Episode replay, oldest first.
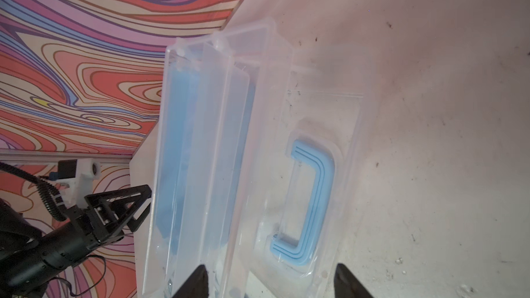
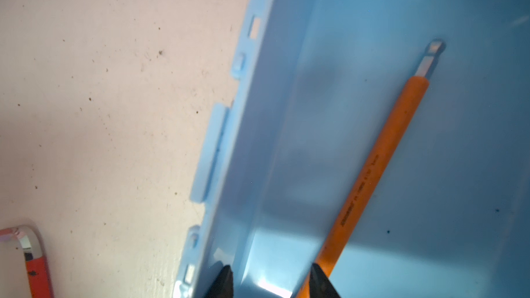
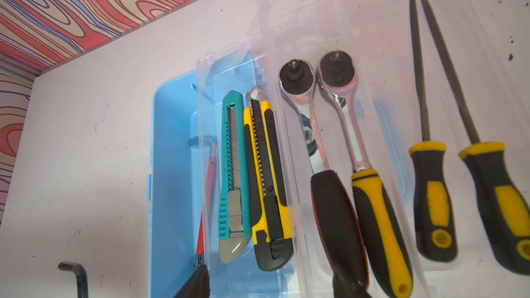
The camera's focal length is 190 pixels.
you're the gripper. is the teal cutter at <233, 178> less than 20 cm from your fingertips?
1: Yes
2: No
1: Yes
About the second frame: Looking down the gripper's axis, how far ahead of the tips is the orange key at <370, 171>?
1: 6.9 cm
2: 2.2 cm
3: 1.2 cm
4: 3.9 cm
4: 3.9 cm
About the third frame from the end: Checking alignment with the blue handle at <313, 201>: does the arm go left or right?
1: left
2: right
2: right
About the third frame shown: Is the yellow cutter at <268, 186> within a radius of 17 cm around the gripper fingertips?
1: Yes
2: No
1: Yes
